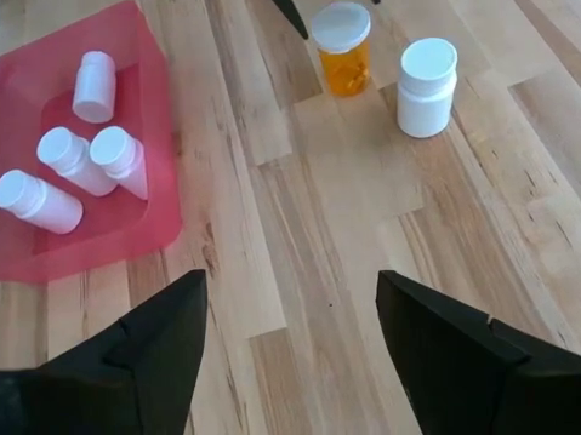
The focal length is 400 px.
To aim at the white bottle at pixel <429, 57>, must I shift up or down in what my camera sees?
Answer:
Up
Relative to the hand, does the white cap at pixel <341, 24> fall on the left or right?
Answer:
Right
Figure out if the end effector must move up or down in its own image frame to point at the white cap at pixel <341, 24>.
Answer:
Up
